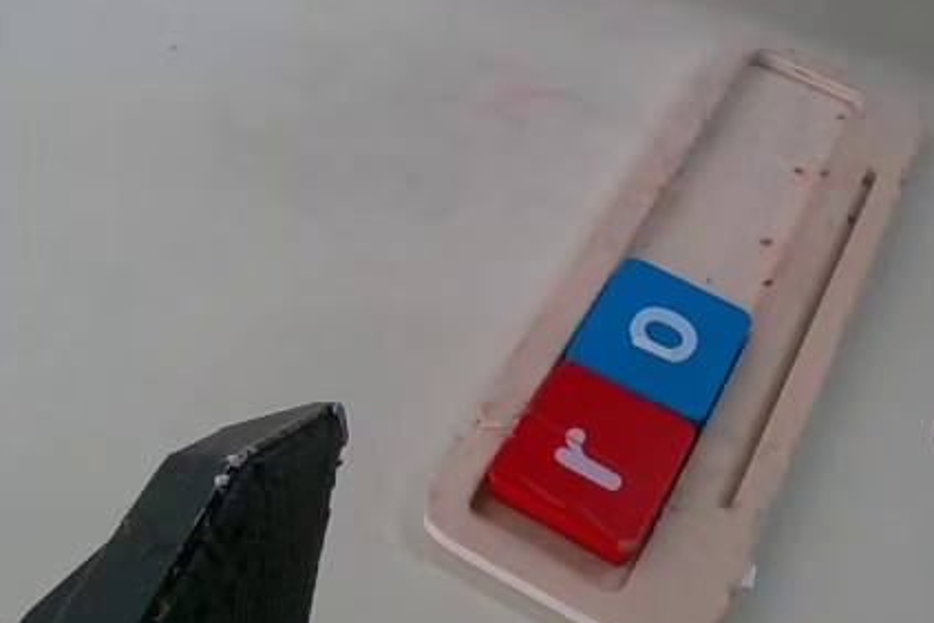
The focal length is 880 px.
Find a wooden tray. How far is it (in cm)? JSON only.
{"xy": [758, 199], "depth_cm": 21.1}
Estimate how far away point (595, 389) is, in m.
0.170
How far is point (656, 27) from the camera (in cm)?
23.8
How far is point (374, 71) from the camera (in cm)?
21.4
